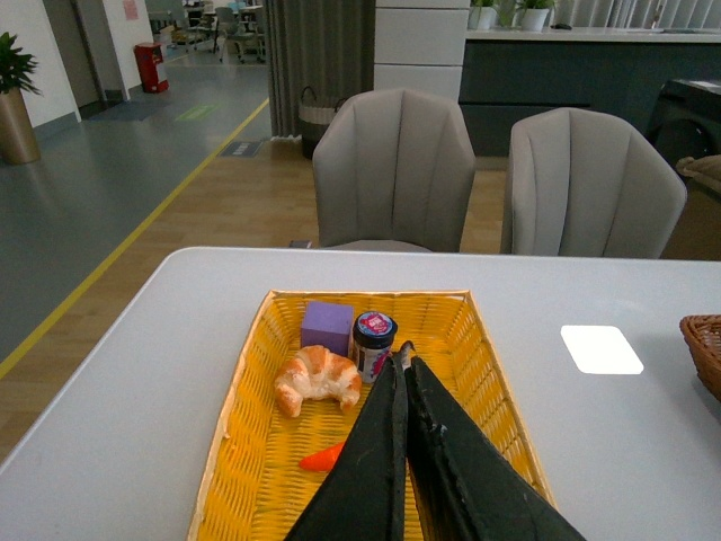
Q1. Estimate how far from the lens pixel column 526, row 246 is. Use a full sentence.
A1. Measured from the camera, pixel column 526, row 246 is 1077 millimeters away.

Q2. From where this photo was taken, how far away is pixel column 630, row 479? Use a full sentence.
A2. Measured from the camera, pixel column 630, row 479 is 449 millimeters away.

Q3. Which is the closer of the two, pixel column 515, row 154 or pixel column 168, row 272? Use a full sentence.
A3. Looking at pixel column 515, row 154 and pixel column 168, row 272, what sits nearer the lens is pixel column 168, row 272.

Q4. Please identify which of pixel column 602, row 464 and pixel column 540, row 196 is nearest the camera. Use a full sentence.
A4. Comparing pixel column 602, row 464 with pixel column 540, row 196, the nearer to the camera is pixel column 602, row 464.

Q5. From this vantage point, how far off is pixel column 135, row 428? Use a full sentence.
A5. Pixel column 135, row 428 lies at roughly 497 millimeters from the camera.

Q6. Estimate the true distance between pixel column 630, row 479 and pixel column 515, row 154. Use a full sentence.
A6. The estimated distance from pixel column 515, row 154 to pixel column 630, row 479 is 763 millimeters.

